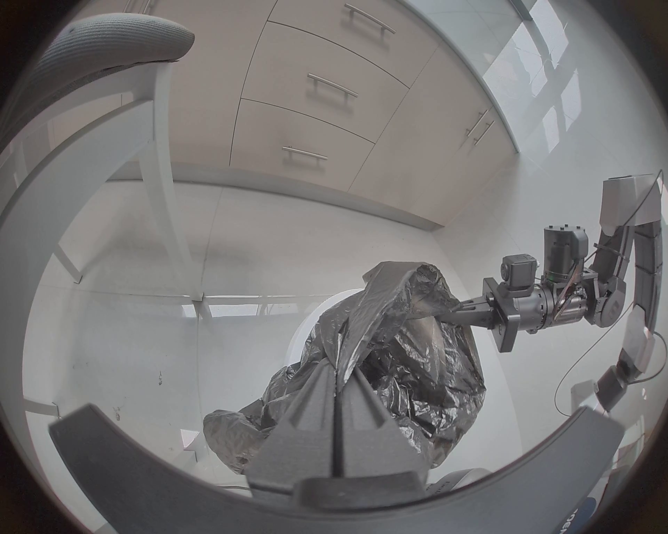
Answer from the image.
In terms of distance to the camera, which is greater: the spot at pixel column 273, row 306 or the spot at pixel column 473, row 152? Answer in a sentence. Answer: The spot at pixel column 473, row 152 sits farther back.
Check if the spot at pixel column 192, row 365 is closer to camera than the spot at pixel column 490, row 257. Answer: Yes
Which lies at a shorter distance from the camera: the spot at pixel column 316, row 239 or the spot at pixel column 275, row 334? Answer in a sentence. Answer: The spot at pixel column 275, row 334 is closer to the camera.
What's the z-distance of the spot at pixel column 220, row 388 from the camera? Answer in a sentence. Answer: The camera is 27.7cm from the spot at pixel column 220, row 388.
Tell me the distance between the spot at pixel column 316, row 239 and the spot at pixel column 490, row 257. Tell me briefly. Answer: Best guess: 97.2cm.
